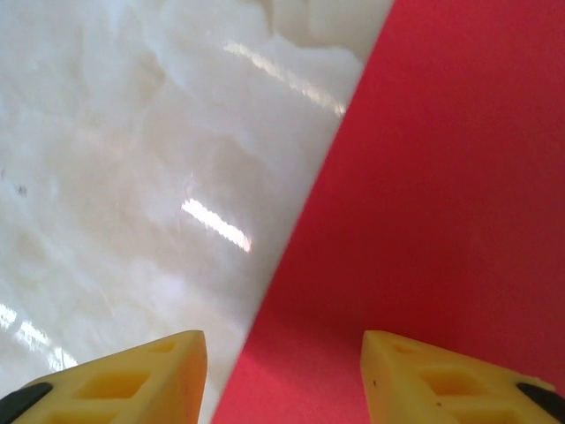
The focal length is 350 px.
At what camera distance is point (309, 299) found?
0.100 m

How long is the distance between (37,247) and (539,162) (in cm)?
16.2

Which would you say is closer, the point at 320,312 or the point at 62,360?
the point at 320,312

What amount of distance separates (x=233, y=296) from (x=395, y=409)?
56 millimetres

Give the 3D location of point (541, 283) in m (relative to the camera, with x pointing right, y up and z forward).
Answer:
(0.061, -0.016, 0.081)

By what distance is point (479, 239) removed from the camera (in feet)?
0.271

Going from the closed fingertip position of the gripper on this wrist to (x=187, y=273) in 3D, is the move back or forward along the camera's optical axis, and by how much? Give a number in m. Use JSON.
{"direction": "forward", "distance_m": 0.018}

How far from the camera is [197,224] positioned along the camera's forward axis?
106 millimetres

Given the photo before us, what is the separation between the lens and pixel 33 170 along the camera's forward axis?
0.123m

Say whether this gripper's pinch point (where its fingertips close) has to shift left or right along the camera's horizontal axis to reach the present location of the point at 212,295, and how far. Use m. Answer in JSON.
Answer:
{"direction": "left", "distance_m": 0.023}

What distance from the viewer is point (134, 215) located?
11.3cm

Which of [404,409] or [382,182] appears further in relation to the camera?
[382,182]

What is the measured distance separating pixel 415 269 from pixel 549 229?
0.100 feet

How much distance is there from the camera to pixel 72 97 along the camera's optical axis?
110mm

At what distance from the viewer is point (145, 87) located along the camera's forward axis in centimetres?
10.1

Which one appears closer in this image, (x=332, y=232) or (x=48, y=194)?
(x=332, y=232)

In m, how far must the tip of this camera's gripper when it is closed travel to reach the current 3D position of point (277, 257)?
0.024

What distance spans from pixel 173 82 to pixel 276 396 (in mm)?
102

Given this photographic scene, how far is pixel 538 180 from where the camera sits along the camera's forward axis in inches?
3.00

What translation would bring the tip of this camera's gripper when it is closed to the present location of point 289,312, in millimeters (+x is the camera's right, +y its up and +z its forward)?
(1, 7, 10)

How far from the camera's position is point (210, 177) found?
101mm

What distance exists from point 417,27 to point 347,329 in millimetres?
78

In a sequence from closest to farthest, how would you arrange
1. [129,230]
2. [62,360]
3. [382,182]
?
[382,182]
[129,230]
[62,360]

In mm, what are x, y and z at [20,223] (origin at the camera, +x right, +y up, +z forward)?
(-101, -3, 132)

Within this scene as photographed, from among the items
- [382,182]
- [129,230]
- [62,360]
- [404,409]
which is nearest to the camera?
[404,409]

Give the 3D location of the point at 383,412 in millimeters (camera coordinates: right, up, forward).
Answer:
(22, -43, 76)
